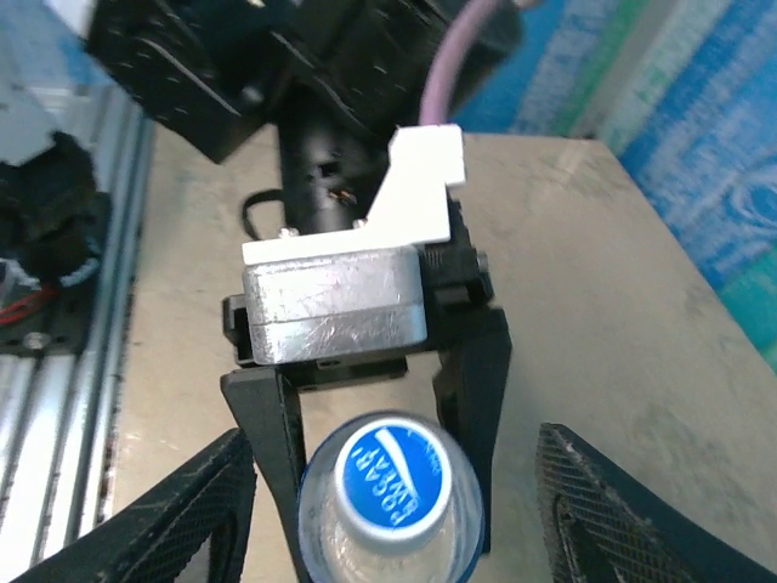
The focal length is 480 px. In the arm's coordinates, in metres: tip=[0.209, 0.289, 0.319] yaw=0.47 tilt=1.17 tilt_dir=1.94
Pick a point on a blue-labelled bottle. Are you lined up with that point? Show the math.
Blue-labelled bottle: at (390, 494)
Where the gripper would land if lowered straight down: (376, 482)
Gap right in the picture ≈ 0.003 m
Gap up in the picture ≈ -0.003 m
Picture right, in the arm's axes = (cos(yaw), sin(yaw)) = (cos(0.47), sin(0.47)) = (0.892, 0.453)
Picture up, in the arm's axes = (-sin(yaw), cos(yaw)) = (-0.453, 0.892)
Move = gap right × picture right + gap up × picture up = 0.003 × (0.892, 0.453) + (-0.003) × (-0.453, 0.892) = (0.004, -0.001) m
Goal = tip + move = (0.209, 0.289) + (0.004, -0.001) = (0.213, 0.288) m
Length of the move = √(0.004² + (-0.001)²) = 0.004 m
Lined up (within 0.02 m)? 0.004 < 0.02, so yes
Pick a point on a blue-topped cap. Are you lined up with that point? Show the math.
Blue-topped cap: at (392, 468)
Where the gripper would land if lowered straight down: (376, 482)
Gap right in the picture ≈ 0.004 m
Gap up in the picture ≈ 0.003 m
Picture right, in the arm's axes = (cos(yaw), sin(yaw)) = (cos(0.47), sin(0.47)) = (0.892, 0.453)
Picture up, in the arm's axes = (-sin(yaw), cos(yaw)) = (-0.453, 0.892)
Move = gap right × picture right + gap up × picture up = 0.004 × (0.892, 0.453) + 0.003 × (-0.453, 0.892) = (0.002, 0.004) m
Goal = tip + move = (0.209, 0.289) + (0.002, 0.004) = (0.211, 0.293) m
Length of the move = √(0.002² + 0.004²) = 0.004 m
Lined up (within 0.02 m)? 0.004 < 0.02, so yes
